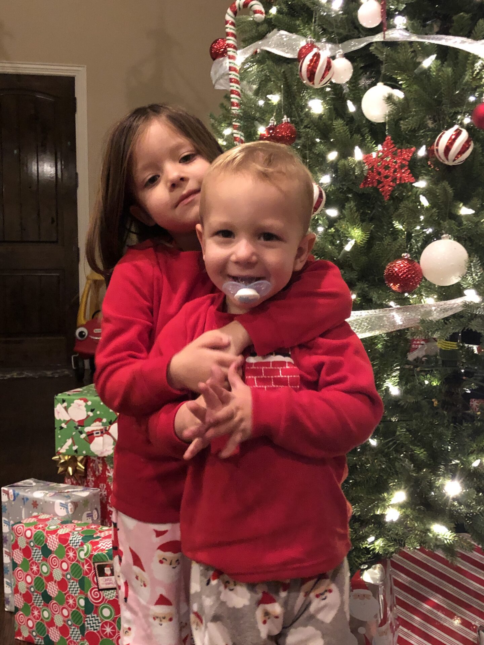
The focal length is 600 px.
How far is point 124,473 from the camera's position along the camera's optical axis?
2.85 feet

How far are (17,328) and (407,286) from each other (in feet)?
13.2

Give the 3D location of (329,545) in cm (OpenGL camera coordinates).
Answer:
(10, -26, -70)

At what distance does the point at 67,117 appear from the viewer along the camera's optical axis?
4527 mm

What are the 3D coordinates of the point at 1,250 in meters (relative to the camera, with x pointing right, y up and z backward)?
(-1.84, 0.55, -4.57)

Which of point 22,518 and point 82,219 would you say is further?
point 82,219

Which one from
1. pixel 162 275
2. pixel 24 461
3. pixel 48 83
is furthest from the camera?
pixel 48 83

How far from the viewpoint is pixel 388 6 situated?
4.99ft

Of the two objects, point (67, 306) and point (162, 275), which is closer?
point (162, 275)

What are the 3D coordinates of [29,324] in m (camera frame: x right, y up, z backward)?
(-1.66, -0.01, -4.65)

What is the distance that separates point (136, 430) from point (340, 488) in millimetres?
300

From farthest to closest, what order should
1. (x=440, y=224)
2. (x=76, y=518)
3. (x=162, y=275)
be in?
(x=76, y=518)
(x=440, y=224)
(x=162, y=275)

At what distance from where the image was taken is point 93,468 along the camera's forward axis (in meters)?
1.81

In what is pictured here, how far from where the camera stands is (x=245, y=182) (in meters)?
0.69

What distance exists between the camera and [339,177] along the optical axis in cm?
149

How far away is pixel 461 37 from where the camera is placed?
130cm

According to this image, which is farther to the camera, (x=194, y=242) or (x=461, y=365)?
(x=461, y=365)

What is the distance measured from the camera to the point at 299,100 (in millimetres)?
1593

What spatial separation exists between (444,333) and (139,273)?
0.68 m

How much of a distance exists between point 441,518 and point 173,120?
38.8 inches

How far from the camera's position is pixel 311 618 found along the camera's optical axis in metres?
0.71

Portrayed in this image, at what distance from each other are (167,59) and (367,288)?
3.70 m

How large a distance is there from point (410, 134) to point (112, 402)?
1.04m
